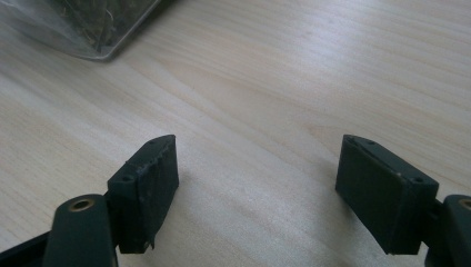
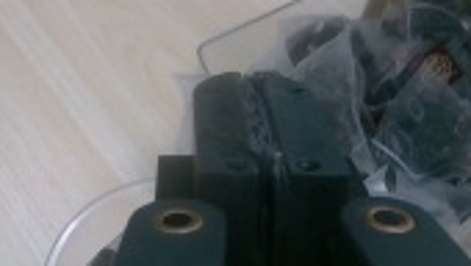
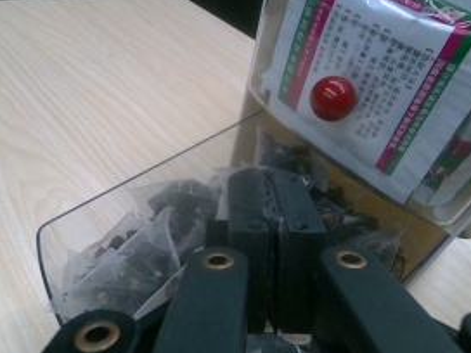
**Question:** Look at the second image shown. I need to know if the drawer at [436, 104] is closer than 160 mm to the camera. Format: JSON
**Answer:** {"result": false}

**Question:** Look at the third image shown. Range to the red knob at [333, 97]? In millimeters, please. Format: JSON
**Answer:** {"result_mm": 142}

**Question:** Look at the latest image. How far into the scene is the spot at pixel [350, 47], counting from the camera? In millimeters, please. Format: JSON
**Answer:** {"result_mm": 141}

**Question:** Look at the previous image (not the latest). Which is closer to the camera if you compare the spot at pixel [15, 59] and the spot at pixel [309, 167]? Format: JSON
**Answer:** {"result": "spot at pixel [309, 167]"}

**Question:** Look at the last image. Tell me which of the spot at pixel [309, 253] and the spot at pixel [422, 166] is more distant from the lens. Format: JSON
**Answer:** {"result": "spot at pixel [422, 166]"}

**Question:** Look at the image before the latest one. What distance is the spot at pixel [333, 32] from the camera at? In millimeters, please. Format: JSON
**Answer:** {"result_mm": 282}

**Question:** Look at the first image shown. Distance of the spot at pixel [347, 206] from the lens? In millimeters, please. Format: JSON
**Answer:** {"result_mm": 101}

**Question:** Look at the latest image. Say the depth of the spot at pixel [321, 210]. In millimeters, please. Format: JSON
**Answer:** {"result_mm": 210}

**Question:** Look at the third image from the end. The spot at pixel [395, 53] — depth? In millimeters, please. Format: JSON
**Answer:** {"result_mm": 146}

